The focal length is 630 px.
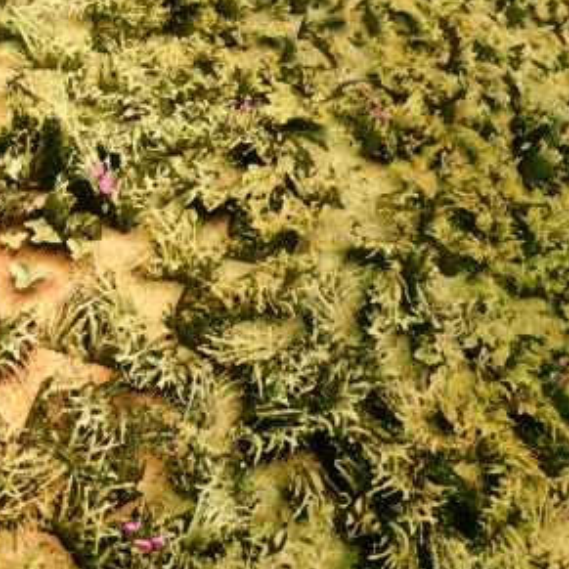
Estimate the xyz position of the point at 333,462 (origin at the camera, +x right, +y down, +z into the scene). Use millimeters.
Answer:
(227, 715, 2683)

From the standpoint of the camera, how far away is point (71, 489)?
2581 millimetres

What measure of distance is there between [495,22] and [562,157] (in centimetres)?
149

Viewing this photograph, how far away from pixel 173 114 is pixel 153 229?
0.72m

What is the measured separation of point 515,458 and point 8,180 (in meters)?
2.61

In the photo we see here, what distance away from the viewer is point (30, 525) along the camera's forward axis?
2.46 meters

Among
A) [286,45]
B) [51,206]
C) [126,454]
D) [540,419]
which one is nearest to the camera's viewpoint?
[126,454]

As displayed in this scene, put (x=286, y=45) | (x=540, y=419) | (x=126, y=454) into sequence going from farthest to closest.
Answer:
(x=286, y=45) > (x=540, y=419) > (x=126, y=454)

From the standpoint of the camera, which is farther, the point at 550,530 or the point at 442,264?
the point at 442,264

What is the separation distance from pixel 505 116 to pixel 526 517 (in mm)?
2529

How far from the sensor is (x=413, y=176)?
3247 mm

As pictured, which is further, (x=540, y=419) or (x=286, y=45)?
(x=286, y=45)

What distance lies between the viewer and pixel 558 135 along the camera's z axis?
364 centimetres

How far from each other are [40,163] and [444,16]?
2838 mm

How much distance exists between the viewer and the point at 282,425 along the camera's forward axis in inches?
105

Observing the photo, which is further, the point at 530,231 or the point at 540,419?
the point at 530,231

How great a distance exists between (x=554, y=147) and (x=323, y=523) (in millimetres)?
2624

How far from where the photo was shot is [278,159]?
3.33 m

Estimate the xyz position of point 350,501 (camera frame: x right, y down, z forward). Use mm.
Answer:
(284, 831, 2552)

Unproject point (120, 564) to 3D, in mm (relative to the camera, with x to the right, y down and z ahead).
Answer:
(-531, 953, 2486)

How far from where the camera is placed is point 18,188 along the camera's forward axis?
125 inches

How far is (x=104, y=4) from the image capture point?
3.87 m

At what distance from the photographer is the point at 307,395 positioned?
2732mm
